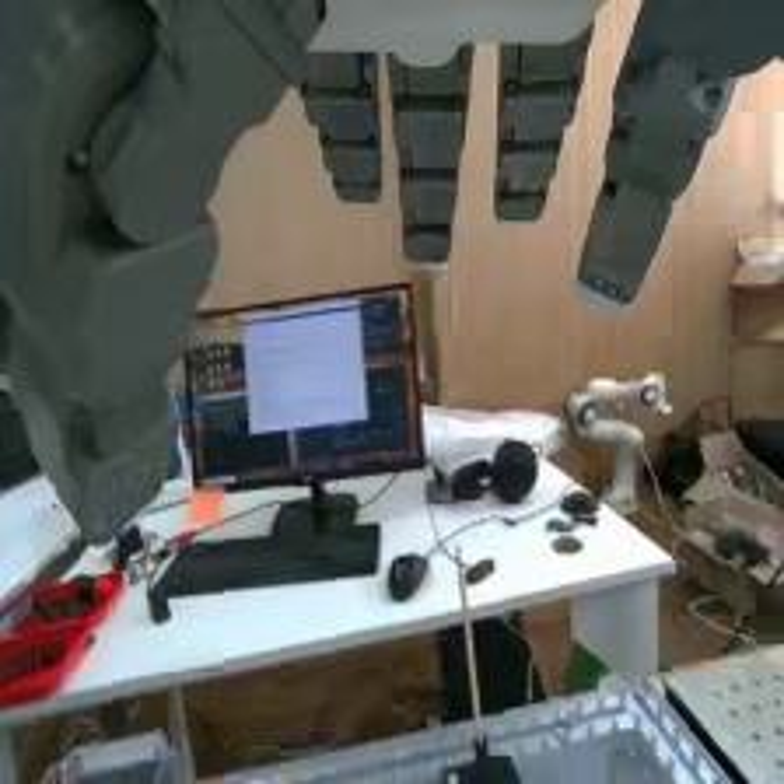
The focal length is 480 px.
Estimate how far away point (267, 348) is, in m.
1.118
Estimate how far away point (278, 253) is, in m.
2.641
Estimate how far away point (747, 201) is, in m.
2.892
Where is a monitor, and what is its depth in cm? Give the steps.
Pixel: (306, 390)
Edge pixels: (189, 429), (419, 409)
Apparent size = √((419 − 189)² + (429 − 409)²) = 231 px
Physical size ≈ 54.1 cm
Depth = focal length × physical size / apparent size = 480 × 54.1 / 231 = 112.4 cm
